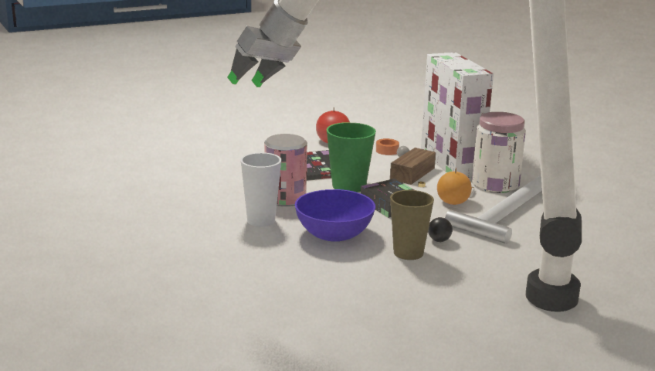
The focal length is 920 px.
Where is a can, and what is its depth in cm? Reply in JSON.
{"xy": [290, 165], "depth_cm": 155.1}
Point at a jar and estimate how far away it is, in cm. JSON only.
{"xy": [499, 151], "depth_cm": 162.5}
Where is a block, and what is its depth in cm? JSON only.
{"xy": [412, 165], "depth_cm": 167.9}
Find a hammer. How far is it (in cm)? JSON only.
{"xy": [495, 214], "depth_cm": 152.1}
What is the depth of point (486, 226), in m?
1.476
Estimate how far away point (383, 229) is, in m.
1.507
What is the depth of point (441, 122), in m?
1.745
